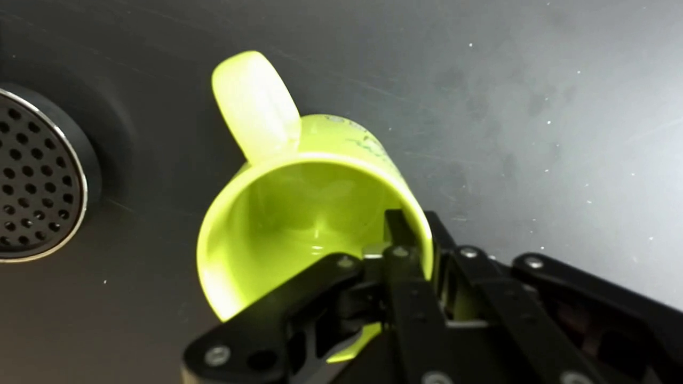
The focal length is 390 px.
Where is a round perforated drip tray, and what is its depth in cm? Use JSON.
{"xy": [50, 182], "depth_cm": 19.2}
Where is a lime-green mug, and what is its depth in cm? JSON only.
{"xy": [297, 209], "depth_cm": 22.1}
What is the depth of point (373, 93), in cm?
21.6
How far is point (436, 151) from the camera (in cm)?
22.9
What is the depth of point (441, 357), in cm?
7.5
